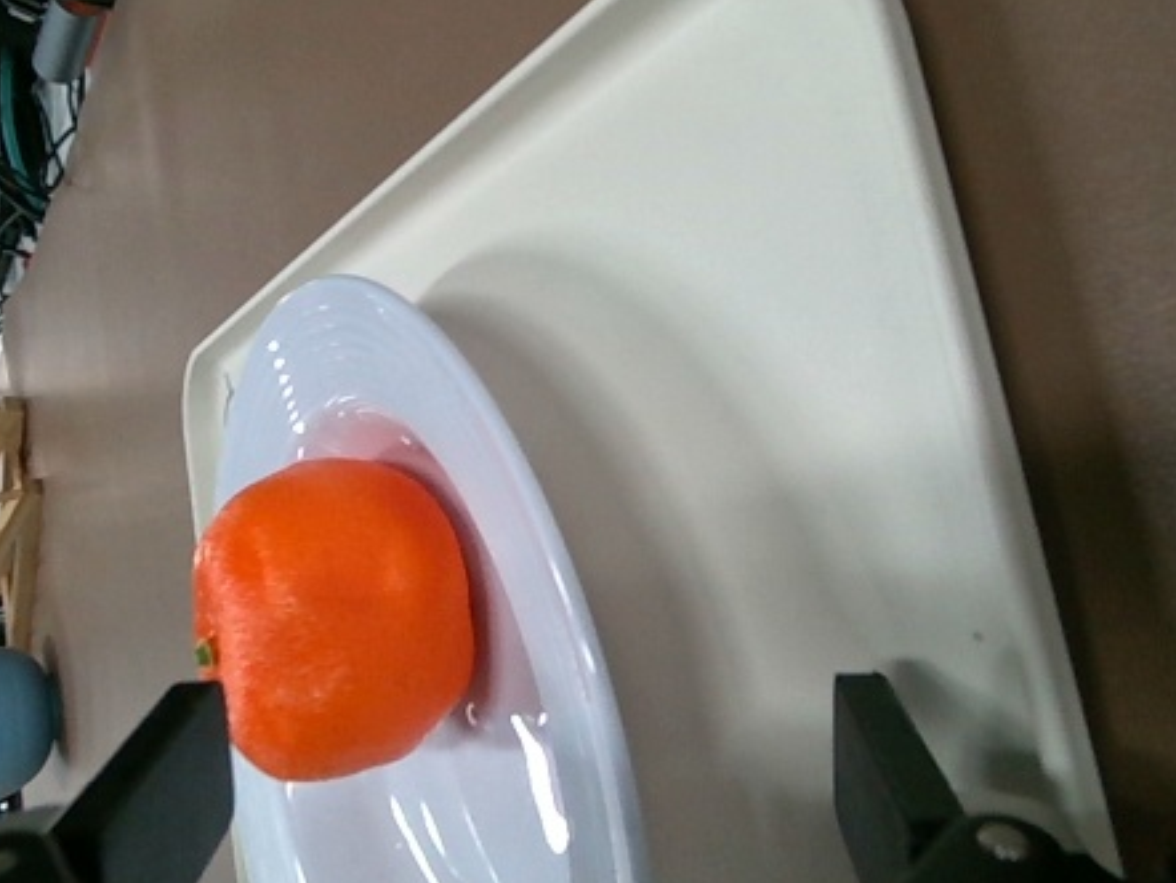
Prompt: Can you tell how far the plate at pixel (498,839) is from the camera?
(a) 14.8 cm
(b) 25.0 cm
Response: b

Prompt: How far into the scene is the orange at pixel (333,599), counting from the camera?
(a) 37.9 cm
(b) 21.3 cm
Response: b

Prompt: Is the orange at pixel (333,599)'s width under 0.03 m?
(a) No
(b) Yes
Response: a

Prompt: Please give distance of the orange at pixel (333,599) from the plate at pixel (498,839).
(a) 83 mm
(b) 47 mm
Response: a

